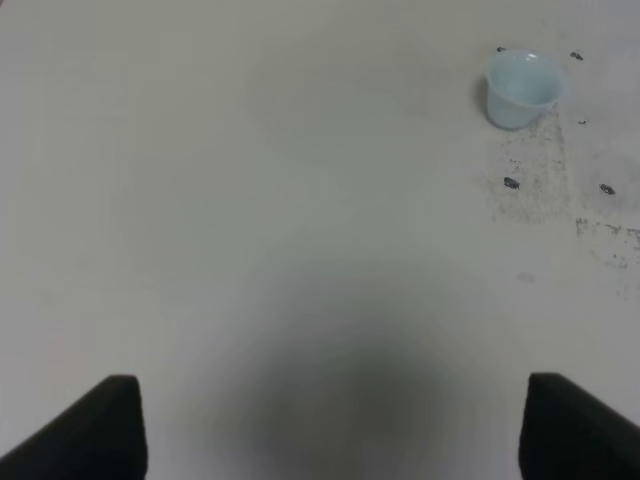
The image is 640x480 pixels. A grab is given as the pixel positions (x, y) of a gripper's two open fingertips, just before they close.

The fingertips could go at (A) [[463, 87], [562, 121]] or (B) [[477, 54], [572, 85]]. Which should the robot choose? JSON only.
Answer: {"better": "A", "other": "slips"}

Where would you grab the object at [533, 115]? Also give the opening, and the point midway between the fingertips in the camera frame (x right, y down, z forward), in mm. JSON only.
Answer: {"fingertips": [[464, 83], [562, 122]], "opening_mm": 81, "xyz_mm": [147, -110, 478]}

